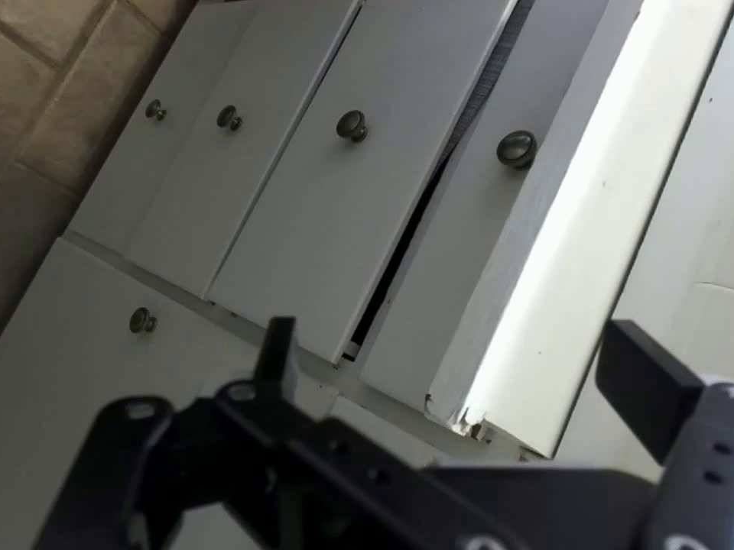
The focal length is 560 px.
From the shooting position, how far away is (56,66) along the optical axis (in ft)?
2.762

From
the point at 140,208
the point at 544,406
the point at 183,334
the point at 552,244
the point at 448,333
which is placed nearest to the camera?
the point at 552,244

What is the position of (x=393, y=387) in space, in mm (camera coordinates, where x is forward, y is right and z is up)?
(463, 21, -93)

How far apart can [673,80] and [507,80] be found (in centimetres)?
14.8

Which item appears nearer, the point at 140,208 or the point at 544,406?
the point at 544,406

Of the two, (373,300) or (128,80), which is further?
(128,80)

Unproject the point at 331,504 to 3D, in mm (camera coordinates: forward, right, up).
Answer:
(84, -5, -35)

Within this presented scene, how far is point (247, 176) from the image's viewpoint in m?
0.666

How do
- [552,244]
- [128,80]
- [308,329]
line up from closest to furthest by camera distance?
[552,244] < [308,329] < [128,80]

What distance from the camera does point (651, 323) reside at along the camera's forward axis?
394 millimetres

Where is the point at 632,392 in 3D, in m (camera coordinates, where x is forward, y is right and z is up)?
(0.144, 0.067, -0.030)

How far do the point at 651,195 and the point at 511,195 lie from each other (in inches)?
4.00

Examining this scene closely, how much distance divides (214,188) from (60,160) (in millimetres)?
361

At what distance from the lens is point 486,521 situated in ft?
0.243

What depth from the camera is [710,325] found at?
14.63 inches

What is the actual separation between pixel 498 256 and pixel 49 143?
829 millimetres

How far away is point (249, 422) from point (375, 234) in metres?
0.428

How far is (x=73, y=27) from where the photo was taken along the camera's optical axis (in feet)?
2.777

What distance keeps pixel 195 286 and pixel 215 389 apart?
0.143 meters

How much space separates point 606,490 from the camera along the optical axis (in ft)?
0.304

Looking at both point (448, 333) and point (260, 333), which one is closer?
point (448, 333)

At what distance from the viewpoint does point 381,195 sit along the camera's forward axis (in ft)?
1.768

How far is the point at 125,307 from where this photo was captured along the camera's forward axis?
694 millimetres
